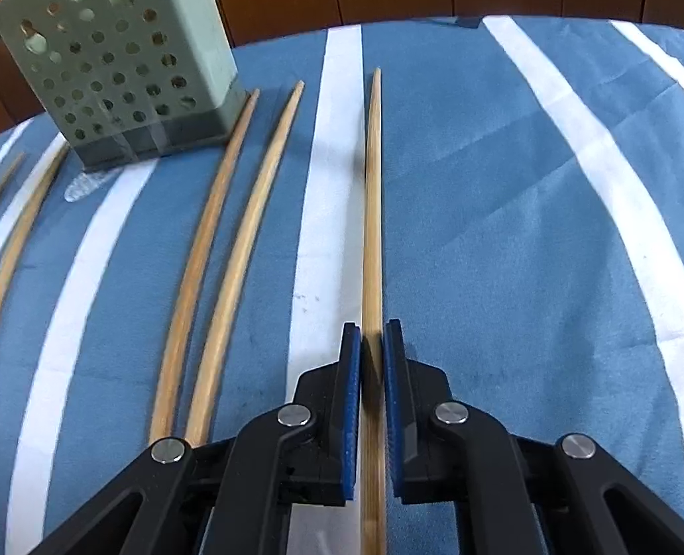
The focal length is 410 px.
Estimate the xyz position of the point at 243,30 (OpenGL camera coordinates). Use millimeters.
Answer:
(-344, 804, -1152)

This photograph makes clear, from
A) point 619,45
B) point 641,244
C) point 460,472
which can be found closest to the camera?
point 460,472

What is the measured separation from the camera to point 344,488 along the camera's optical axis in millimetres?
65

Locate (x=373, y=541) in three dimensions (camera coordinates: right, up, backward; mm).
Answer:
(7, -75, -97)

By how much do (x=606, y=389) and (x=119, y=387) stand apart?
176mm

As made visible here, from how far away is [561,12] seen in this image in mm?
1060

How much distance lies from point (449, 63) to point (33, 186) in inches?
13.07

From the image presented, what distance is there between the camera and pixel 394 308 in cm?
14.3

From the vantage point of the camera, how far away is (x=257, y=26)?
3.754 feet

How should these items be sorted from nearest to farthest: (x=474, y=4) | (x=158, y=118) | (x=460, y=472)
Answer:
(x=460, y=472) → (x=158, y=118) → (x=474, y=4)

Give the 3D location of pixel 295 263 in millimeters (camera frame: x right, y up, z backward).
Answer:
(-19, 6, -163)

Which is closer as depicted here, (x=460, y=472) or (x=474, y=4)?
(x=460, y=472)

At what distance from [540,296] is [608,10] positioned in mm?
1589

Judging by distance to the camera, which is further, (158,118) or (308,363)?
(158,118)

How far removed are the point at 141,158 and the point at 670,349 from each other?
0.961ft

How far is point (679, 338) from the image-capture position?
0.355 feet

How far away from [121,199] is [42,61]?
0.337 ft

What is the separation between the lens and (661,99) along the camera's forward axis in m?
0.18

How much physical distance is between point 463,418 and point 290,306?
0.09m

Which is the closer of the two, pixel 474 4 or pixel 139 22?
pixel 139 22

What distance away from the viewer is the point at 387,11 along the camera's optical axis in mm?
1116

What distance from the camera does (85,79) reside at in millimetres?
184

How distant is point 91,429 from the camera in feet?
0.44
